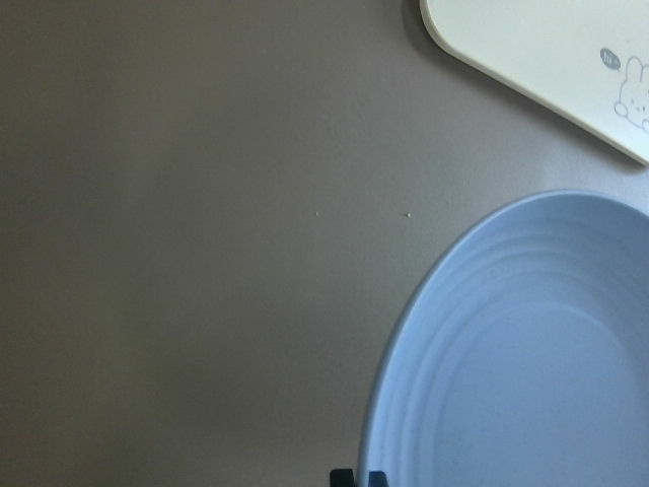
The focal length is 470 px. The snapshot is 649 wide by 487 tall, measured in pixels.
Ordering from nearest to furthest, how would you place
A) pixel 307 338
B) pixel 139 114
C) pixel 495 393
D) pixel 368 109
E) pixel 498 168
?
1. pixel 495 393
2. pixel 139 114
3. pixel 307 338
4. pixel 368 109
5. pixel 498 168

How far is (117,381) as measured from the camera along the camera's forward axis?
23.5cm

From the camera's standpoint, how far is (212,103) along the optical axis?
25.9 centimetres

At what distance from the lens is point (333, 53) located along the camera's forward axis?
0.959 feet

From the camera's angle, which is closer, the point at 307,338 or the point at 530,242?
the point at 530,242

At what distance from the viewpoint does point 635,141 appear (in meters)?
0.419

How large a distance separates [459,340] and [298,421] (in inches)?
4.80

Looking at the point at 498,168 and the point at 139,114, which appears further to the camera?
the point at 498,168

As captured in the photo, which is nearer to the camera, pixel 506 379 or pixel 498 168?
pixel 506 379

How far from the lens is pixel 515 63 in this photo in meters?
0.356

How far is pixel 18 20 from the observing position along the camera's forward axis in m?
0.220

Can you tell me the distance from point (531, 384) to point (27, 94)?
0.270 metres

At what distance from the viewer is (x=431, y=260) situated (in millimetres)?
322

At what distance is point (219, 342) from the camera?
0.845 feet

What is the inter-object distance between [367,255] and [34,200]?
0.184 meters

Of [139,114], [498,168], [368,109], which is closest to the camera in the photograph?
[139,114]

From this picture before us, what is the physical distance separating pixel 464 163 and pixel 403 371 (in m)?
0.198

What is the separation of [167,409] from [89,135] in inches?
5.68

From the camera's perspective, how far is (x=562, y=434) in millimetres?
216

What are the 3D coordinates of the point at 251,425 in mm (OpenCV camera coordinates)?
(-41, 101, 264)

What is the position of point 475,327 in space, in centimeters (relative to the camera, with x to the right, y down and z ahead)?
(6.6, 3.6, 20.5)

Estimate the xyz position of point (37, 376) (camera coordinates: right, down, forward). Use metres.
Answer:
(-0.135, 0.062, 0.220)

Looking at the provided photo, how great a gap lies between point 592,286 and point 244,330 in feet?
0.590
